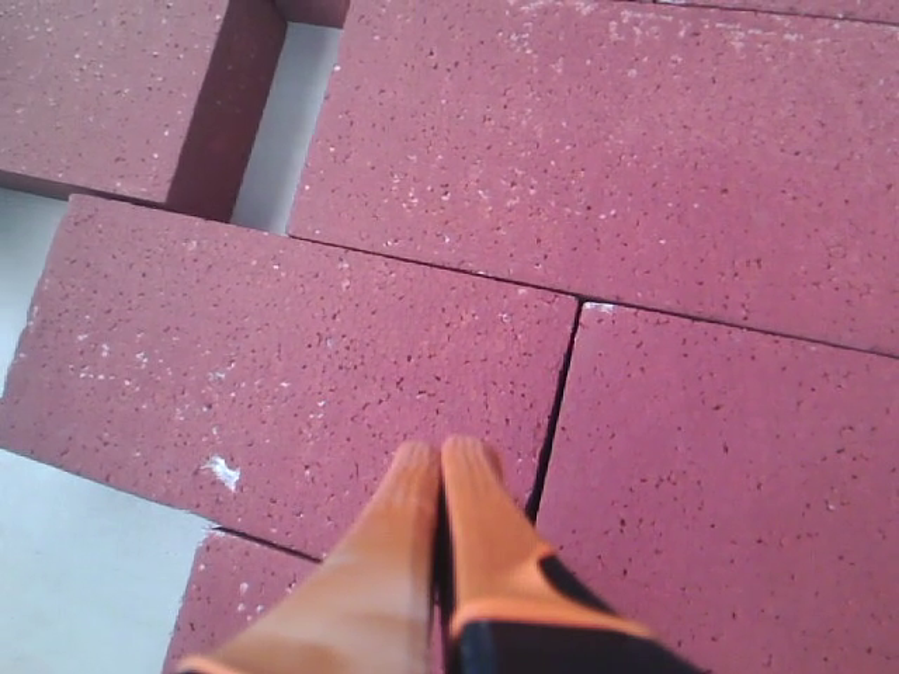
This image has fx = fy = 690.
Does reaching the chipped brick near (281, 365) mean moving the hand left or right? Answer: left
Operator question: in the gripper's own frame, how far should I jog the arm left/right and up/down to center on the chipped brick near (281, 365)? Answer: 6.6 centimeters to the left; 5.0 centimeters down
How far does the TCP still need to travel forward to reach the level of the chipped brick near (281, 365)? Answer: about 15.8 centimeters
